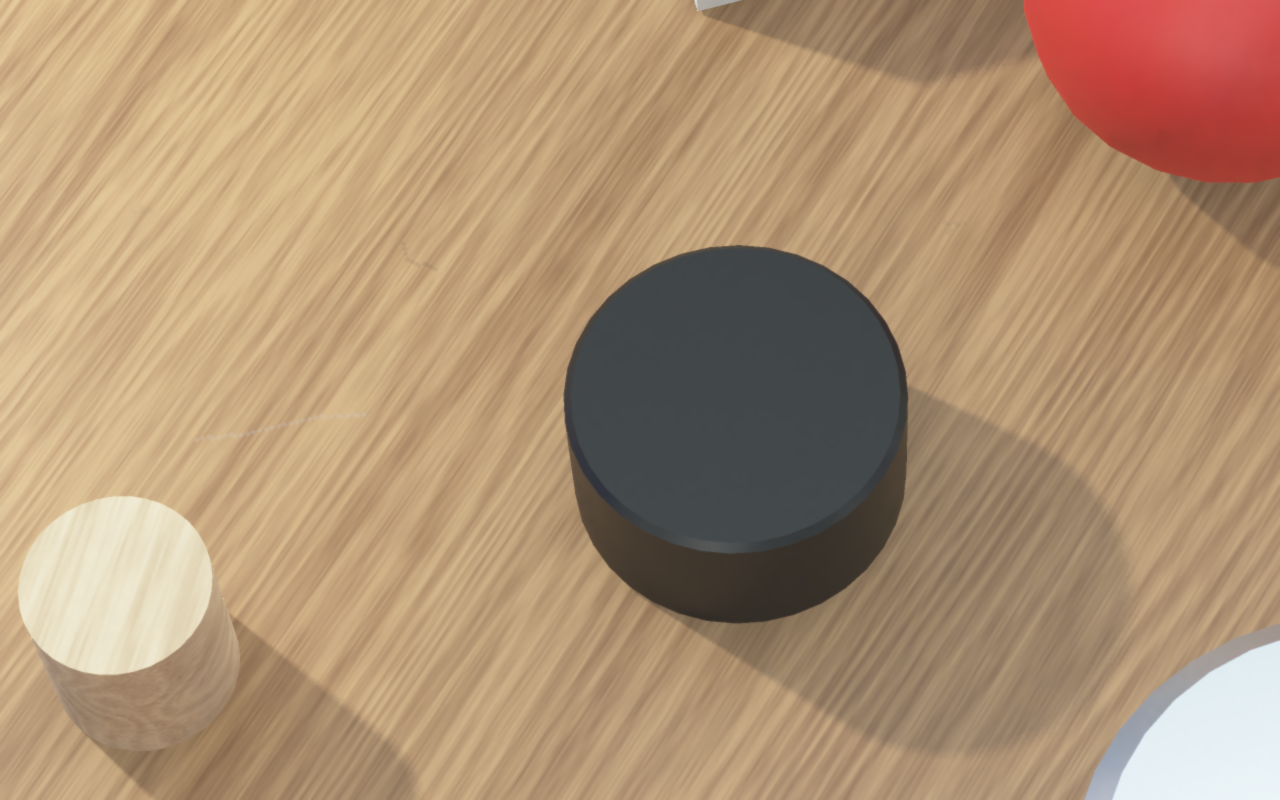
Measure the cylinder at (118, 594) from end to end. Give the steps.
True size ≈ 4.0 cm
Edges: (87, 503), (170, 745)
Size in the image = √((170 − 87)² + (745 − 503)²) = 256 px
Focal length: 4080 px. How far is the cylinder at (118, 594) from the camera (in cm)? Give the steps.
Distance = focal length × true size ÷ size in the image = 4080 × 4.0 ÷ 256 = 63.8 cm
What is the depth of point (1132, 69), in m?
0.61
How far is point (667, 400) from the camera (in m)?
0.61
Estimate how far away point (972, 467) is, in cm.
63.4
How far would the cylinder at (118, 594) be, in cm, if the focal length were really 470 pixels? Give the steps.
Distance = focal length × true size ÷ size in the image = 470 × 4.0 ÷ 256 = 7.3 cm
